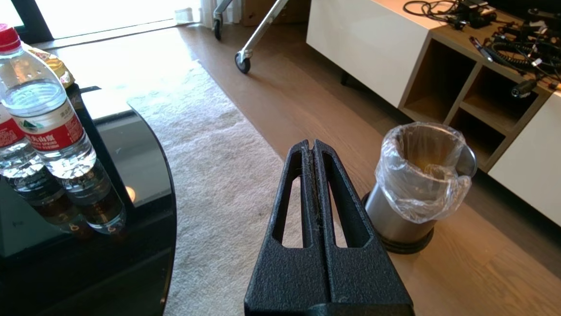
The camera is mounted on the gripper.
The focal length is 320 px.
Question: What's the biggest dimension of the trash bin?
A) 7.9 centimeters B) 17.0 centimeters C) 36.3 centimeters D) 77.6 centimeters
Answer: C

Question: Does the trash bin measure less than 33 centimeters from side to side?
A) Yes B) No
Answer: A

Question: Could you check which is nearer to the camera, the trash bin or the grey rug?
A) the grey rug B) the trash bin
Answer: B

